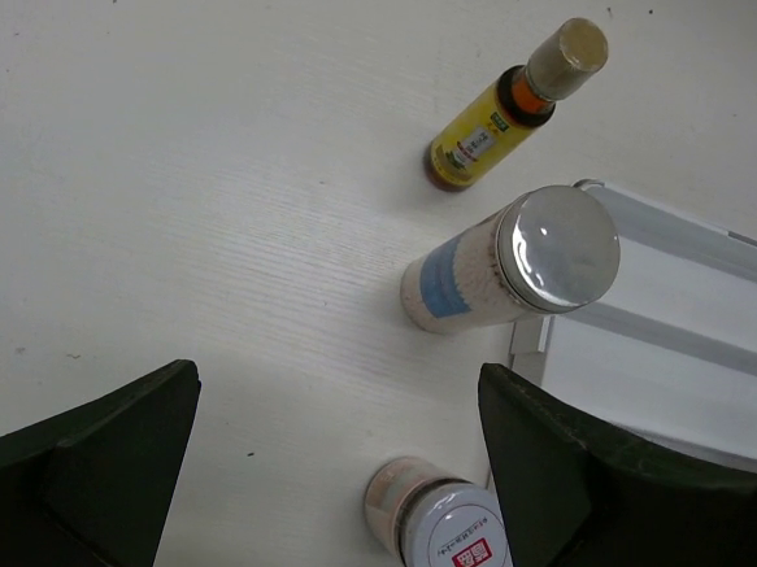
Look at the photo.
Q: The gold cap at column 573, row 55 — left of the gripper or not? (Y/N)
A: N.
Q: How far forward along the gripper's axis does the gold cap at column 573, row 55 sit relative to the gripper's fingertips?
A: 0.163 m.
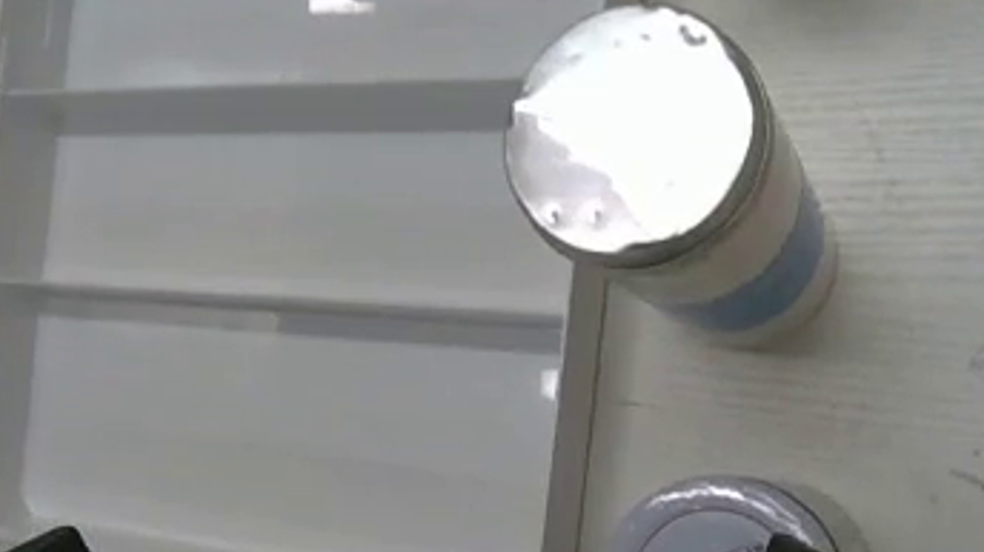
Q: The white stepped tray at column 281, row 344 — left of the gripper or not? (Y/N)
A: Y.
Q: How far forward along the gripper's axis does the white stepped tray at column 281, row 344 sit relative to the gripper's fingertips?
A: 0.227 m.
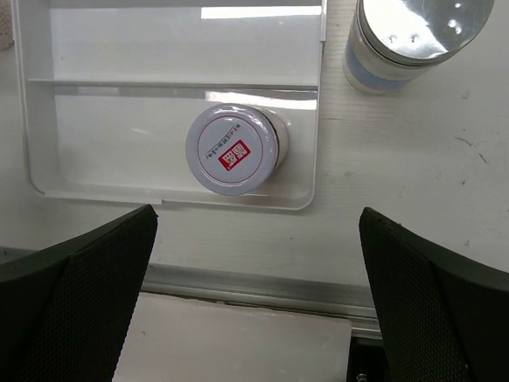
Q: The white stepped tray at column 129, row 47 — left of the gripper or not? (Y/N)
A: Y.
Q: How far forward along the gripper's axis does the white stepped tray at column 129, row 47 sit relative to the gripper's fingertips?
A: 0.216 m.
